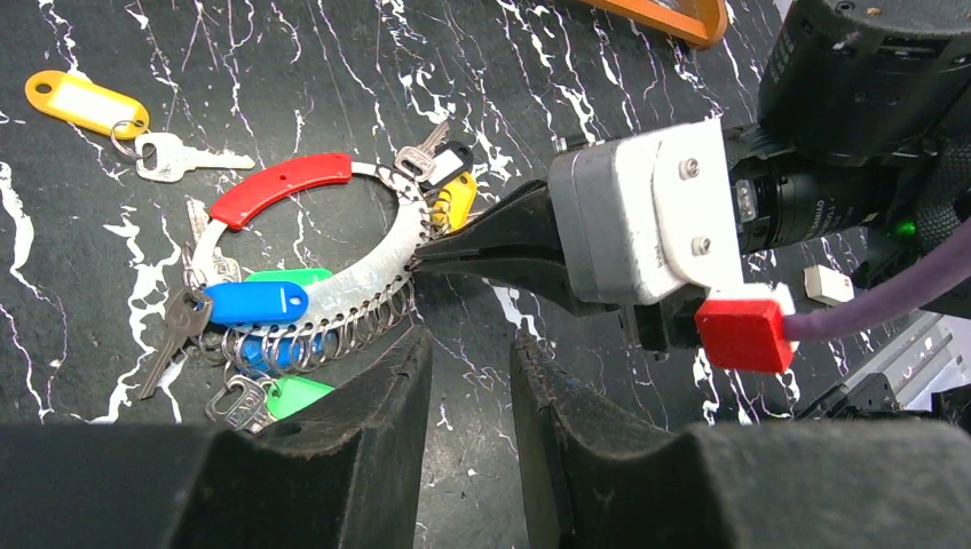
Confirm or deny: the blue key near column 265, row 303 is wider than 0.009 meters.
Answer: Yes.
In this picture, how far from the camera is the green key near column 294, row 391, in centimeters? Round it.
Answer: 25 centimeters.
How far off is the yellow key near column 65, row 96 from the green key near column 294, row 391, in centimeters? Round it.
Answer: 17 centimeters.
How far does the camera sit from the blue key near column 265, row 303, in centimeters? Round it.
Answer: 23 centimeters.
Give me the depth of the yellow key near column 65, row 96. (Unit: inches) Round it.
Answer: 9 inches.
